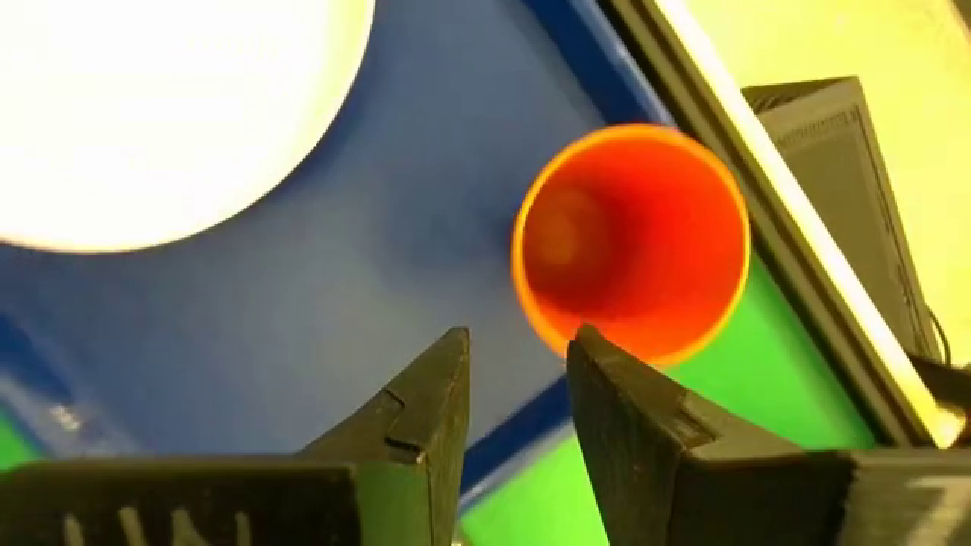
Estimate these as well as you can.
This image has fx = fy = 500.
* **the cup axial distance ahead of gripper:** 0.14 m
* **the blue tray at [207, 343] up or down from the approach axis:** down
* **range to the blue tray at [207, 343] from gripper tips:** 0.22 m
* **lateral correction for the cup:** right 0.04 m
